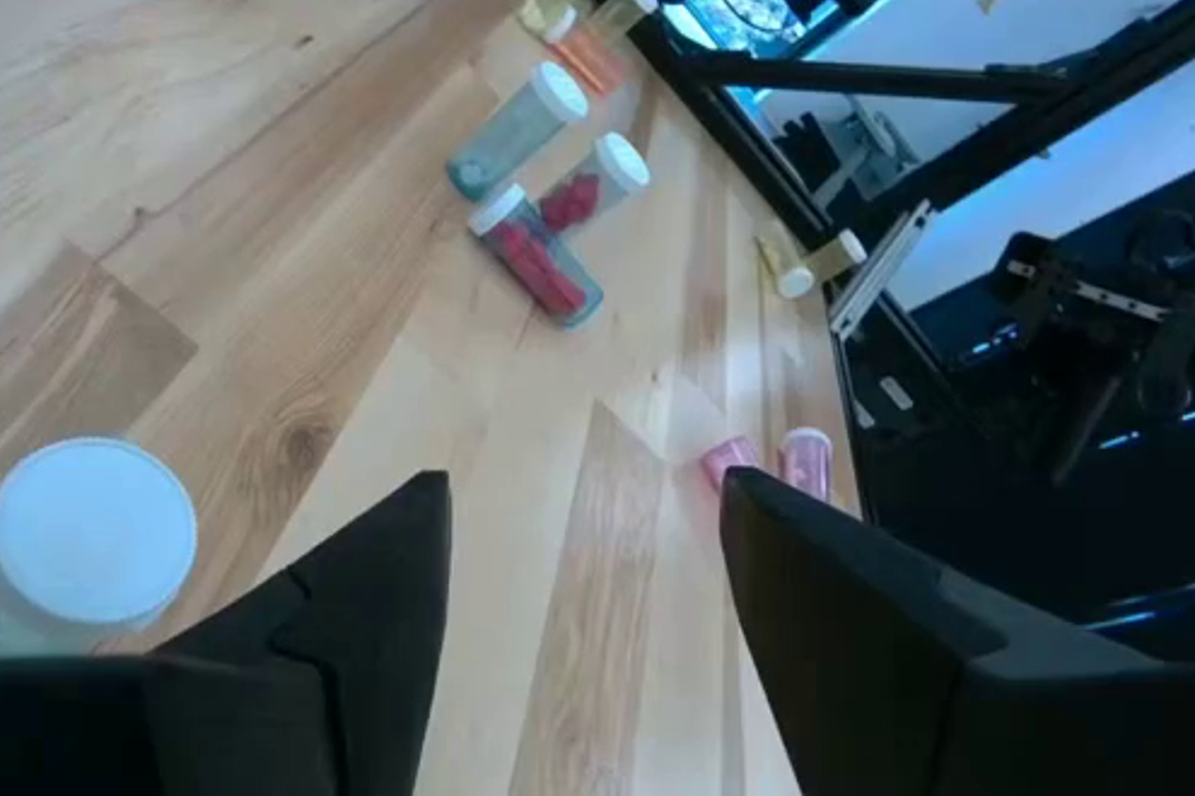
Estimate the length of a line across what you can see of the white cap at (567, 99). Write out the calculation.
True span ~ 2.6 cm
Opposite edges: (537, 69), (584, 117)
Span in pixels = sqrt((584 - 537)**2 + (117 - 69)**2) = 67 px
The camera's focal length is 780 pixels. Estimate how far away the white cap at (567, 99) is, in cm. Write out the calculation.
Depth = focal length * true span / span in pixels = 780 * 2.6 / 67 = 30.3 cm
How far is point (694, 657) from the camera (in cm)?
29.3
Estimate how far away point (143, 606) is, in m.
0.10
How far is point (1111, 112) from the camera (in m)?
0.67
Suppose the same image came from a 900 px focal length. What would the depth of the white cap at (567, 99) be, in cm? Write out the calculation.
Depth = focal length * true span / span in pixels = 900 * 2.6 / 67 = 34.9 cm
